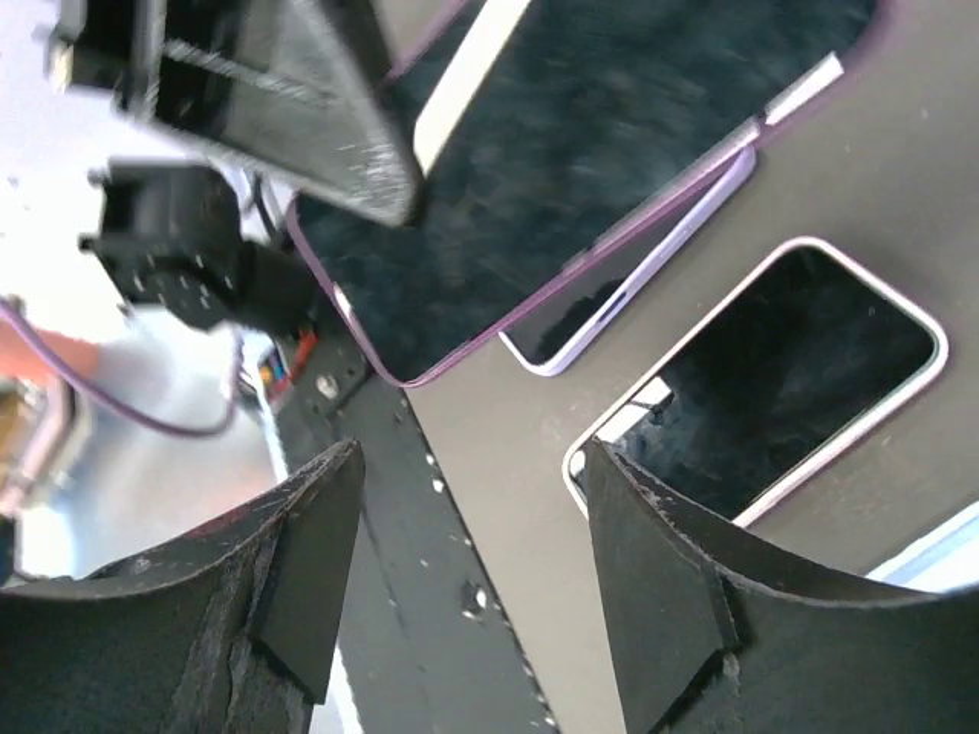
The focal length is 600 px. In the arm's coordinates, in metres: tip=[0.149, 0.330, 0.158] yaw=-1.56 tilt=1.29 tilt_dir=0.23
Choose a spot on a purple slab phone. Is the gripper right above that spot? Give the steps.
Purple slab phone: at (559, 329)
Spot straight below the gripper: (670, 510)
Gap right in the image ≈ -0.045 m
Gap up in the image ≈ 0.092 m
Image right, in the arm's axes = (cos(yaw), sin(yaw)) = (cos(-1.56), sin(-1.56)) = (0.011, -1.000)
Image up, in the arm's axes = (-sin(yaw), cos(yaw)) = (1.000, 0.011)
Move = gap right × image right + gap up × image up = -0.045 × (0.011, -1.000) + 0.092 × (1.000, 0.011) = (0.092, 0.046) m
Target = tip + move = (0.149, 0.330) + (0.092, 0.046) = (0.241, 0.376) m
Length of the move = √(0.092² + 0.046²) = 0.103 m
Lined up (within 0.02 m)? 0.103 ≥ 0.02, so no
